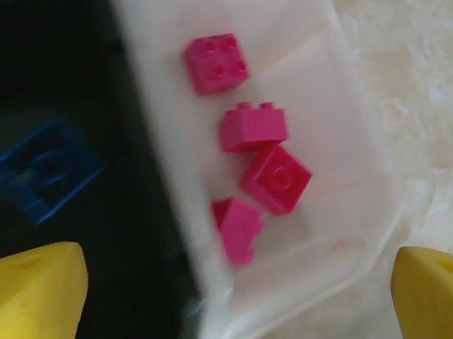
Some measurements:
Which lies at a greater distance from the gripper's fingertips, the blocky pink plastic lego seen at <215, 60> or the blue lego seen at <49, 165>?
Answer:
blocky pink plastic lego
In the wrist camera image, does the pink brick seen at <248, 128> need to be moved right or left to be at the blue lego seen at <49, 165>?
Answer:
left
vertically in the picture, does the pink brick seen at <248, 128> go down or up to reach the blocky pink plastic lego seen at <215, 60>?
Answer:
up
